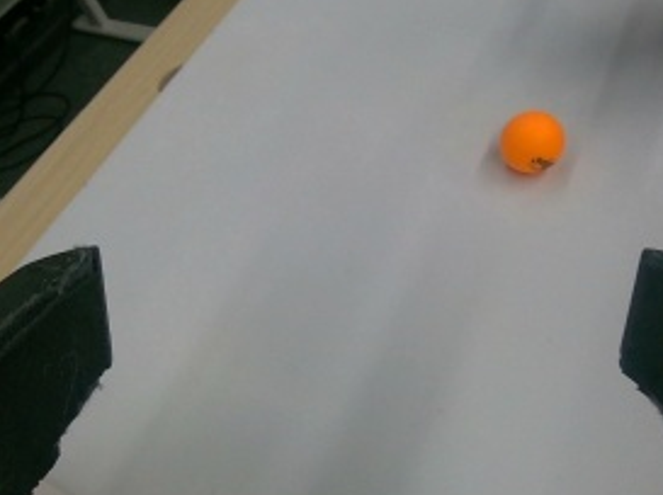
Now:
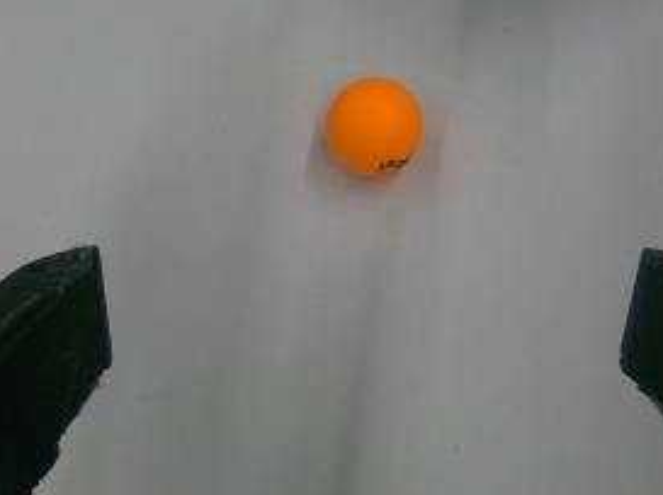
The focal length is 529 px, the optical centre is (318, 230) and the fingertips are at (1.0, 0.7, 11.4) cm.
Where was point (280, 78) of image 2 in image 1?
[471, 113]
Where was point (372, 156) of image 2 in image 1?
[528, 153]
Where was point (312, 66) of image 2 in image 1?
[494, 110]
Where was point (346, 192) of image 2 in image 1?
[503, 183]
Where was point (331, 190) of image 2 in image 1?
[493, 181]
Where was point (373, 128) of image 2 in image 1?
[530, 137]
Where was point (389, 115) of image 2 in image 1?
[543, 130]
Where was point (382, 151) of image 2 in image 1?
[535, 151]
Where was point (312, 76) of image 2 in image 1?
[492, 115]
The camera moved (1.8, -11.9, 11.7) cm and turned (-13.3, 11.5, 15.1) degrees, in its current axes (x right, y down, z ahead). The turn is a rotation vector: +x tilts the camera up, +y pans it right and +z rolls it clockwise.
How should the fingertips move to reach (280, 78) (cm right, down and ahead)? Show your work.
Same point in image 1: (471, 113)
Lens distortion: small
Without the rotation = (471, 113) rotated by (13.3, -11.5, -15.1) degrees = (316, -43)
Shift in y = -43 - 78 = -121 px
Pixels from centre = -43 - 230 = -273 px
Depth = (focal length · move down - pixels from centre · move ahead) / shift = (529 · (-11.9) - (-273) · 11.7) / (-121) = (-6295.1 - (-3194.1)) / (-121) = -3101 / (-121) = 25.6 cm
Right of the camera = (x - centre x) · depth / focal length = (280 - 318) · 25.6 / 529 = -1.8 cm
Down from the camera = (y - centre y) · depth / focal length = (78 - 230) · 25.6 / 529 = -7.4 cm
Offset = (right, down, depth) - fingertips = (-1.8, -7.4, 25.6) - (1.0, 0.7, 11.4) = (-2.8, -8.1, 14.2) cm
If I closed now, would that point be between the fingertips? no
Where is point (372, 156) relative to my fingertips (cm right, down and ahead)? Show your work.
Same point in image 1: (528, 153)
Lens distortion: small
Without the rotation = (528, 153) rotated by (13.3, -11.5, -15.1) degrees = (380, -11)
Shift in y = -11 - 156 = -167 px
Pixels from centre = -11 - 230 = -241 px
Depth = (focal length · move down - pixels from centre · move ahead) / shift = (529 · (-11.9) - (-241) · 11.7) / (-167) = (-6295.1 - (-2819.7)) / (-167) = -3475.4 / (-167) = 20.8 cm
Right of the camera = (x - centre x) · depth / focal length = (372 - 318) · 20.8 / 529 = 2.1 cm
Down from the camera = (y - centre y) · depth / focal length = (156 - 230) · 20.8 / 529 = -2.9 cm
Offset = (right, down, depth) - fingertips = (2.1, -2.9, 20.8) - (1.0, 0.7, 11.4) = (1.1, -3.6, 9.4) cm
If I closed now, would that point be between the fingertips? no
